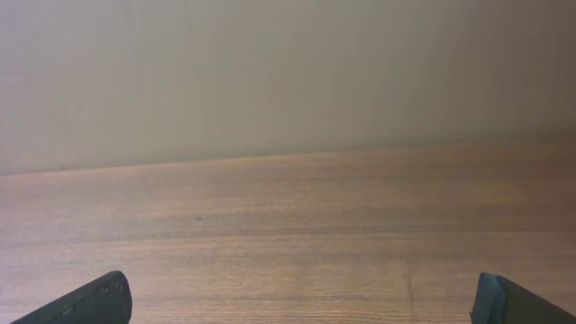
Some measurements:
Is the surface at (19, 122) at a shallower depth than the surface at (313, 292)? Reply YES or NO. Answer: NO
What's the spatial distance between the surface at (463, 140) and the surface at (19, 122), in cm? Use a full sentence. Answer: The vector from the surface at (463, 140) to the surface at (19, 122) has a length of 80.1 centimeters.
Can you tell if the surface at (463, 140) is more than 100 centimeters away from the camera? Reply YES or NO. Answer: NO
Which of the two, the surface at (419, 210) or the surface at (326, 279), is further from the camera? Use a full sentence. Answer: Comparing the surface at (326, 279) and the surface at (419, 210), the more distant object is the surface at (419, 210).
